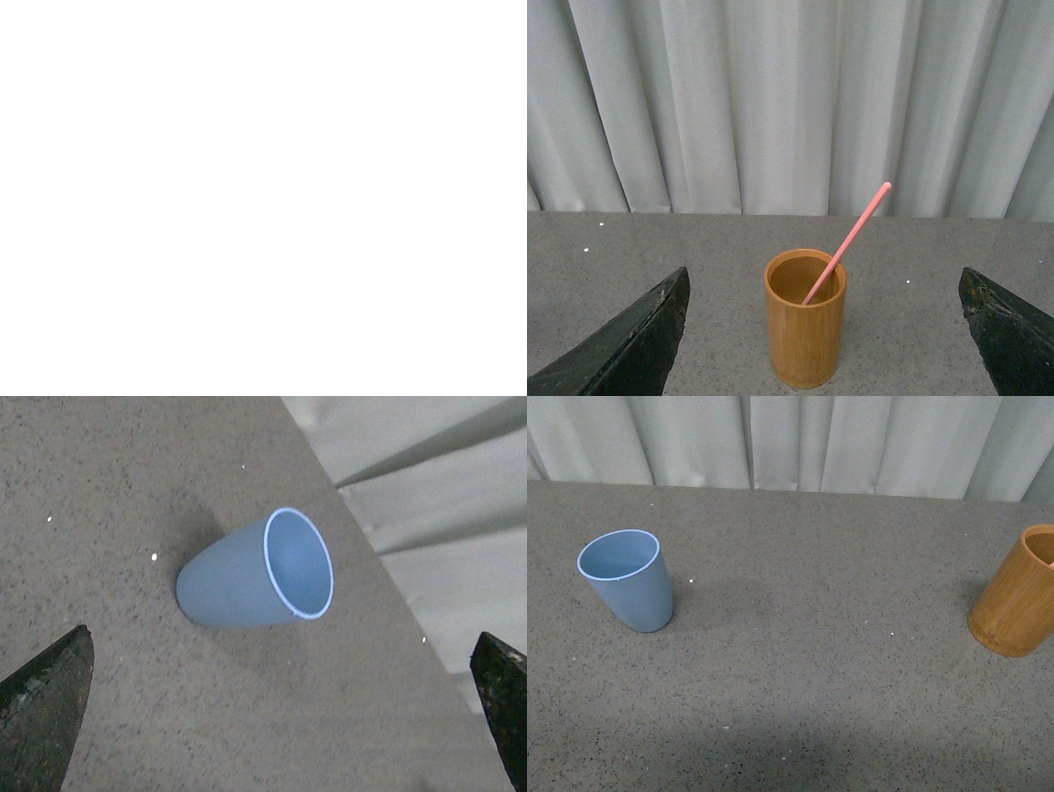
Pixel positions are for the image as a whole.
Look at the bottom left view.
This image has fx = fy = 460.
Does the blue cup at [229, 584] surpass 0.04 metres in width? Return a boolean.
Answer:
true
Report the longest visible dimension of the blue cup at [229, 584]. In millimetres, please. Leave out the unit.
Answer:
118
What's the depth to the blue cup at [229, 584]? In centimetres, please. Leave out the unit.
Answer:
31.1
